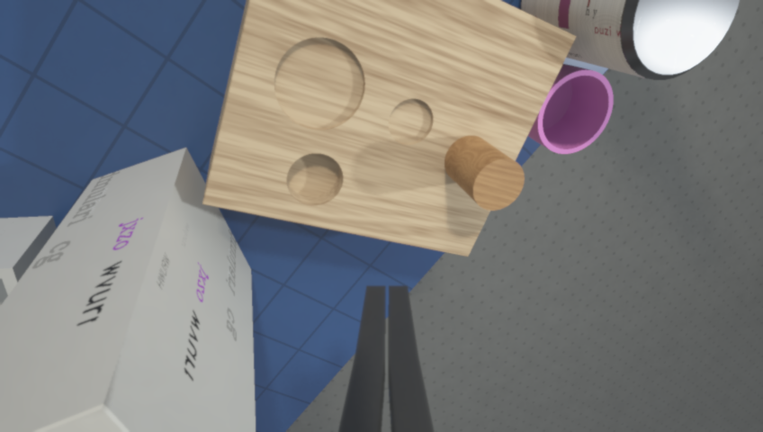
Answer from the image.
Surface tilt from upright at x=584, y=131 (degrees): 1
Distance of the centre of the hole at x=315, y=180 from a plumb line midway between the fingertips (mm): 14
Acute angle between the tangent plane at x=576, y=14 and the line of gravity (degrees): 0
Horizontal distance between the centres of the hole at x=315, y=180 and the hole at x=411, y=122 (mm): 65
